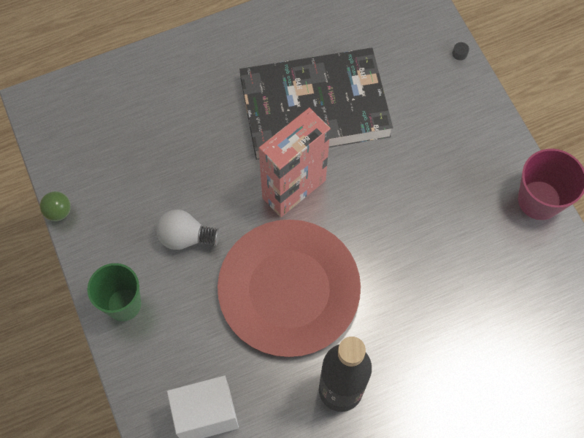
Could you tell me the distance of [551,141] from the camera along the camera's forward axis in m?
2.235

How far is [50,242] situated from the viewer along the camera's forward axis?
2132mm

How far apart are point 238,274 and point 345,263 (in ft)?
0.497

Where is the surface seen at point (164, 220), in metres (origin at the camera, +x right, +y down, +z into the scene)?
(-0.177, 0.002, 1.223)

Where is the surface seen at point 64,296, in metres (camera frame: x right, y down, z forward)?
(-0.537, 0.182, 2.082)

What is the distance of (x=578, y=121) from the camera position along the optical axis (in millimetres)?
2256

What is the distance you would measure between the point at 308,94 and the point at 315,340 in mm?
372

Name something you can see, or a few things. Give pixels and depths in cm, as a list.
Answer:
- bottle [344,374]: 102.1 cm
- book [322,89]: 132.6 cm

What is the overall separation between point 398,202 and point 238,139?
259 millimetres

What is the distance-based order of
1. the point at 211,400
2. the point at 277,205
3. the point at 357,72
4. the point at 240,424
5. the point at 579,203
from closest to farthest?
1. the point at 211,400
2. the point at 240,424
3. the point at 277,205
4. the point at 357,72
5. the point at 579,203

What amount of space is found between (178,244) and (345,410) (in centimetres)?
32.1

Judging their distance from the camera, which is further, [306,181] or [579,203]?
[579,203]

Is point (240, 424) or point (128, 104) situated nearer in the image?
point (240, 424)

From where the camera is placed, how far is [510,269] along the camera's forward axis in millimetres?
1253

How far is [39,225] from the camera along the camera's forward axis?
7.046 feet

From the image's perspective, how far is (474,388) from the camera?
1.190m

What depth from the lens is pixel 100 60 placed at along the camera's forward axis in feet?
4.521

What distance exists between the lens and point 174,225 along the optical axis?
121.6 cm
